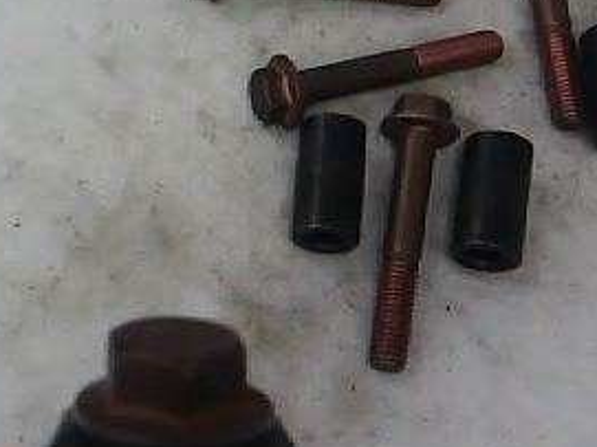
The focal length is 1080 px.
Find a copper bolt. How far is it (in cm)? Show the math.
Position in the image: (421, 126)
Endpoints: (408, 348), (421, 93)
Size in pixels = √((421 - 408)² + (348 - 93)²) = 255 px
Real size ≈ 6.8 cm
Depth = focal length · real size / size in pixels = 1080 · 6.8 / 255 = 28.8 cm
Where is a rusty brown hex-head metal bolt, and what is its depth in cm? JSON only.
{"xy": [177, 390], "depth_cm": 10.4}
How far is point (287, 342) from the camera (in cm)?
27.5
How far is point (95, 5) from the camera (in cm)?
31.2
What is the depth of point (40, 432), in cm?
26.2
